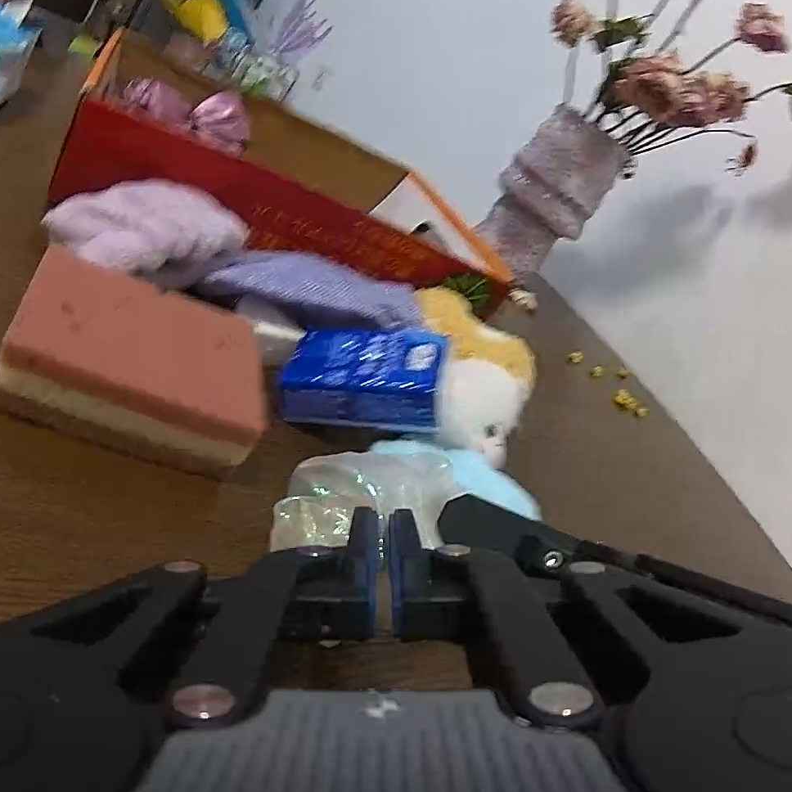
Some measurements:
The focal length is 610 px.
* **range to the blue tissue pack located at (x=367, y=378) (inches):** 10.8
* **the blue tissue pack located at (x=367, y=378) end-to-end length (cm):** 7.4
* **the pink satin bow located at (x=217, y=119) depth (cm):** 46.4
